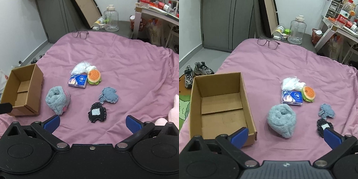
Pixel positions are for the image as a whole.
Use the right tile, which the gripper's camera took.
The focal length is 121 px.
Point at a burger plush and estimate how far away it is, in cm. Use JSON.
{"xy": [308, 94], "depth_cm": 43.7}
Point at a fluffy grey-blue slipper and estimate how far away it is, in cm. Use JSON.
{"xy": [281, 121], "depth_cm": 31.8}
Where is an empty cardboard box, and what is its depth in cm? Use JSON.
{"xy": [221, 108], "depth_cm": 34.3}
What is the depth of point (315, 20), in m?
0.970
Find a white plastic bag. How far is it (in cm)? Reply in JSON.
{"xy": [292, 83], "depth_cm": 46.1}
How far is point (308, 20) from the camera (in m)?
0.987
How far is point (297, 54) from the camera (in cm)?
66.2
